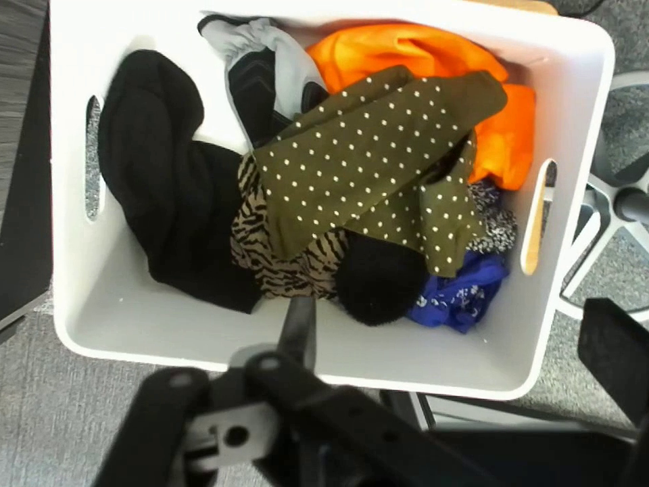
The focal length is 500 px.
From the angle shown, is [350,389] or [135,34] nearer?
[350,389]

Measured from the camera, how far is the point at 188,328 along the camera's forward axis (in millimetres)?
443

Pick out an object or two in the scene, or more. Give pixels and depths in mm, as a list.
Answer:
- dotted olive cloth (361, 162): 409 mm
- bin (408, 359): 435 mm

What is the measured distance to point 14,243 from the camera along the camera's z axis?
1.039 meters

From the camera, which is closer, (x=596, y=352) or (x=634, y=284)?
(x=596, y=352)

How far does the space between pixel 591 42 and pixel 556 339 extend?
42.41 inches

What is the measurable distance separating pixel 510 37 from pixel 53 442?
1.442 m

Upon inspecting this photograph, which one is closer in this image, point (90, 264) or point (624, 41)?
point (90, 264)

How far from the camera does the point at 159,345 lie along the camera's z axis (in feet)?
1.352

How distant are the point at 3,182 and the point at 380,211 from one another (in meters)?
0.788

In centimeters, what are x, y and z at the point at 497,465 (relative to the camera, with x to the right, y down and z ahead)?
(3.0, 3.9, 8.5)

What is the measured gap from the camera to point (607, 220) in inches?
38.68

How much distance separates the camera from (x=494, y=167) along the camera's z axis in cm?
44.1

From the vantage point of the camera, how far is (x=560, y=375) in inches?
50.39

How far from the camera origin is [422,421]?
1156mm

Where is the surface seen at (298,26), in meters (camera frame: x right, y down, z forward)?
(-0.023, -0.193, 0.447)

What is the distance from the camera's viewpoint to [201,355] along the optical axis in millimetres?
407

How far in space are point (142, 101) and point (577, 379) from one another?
4.223 feet
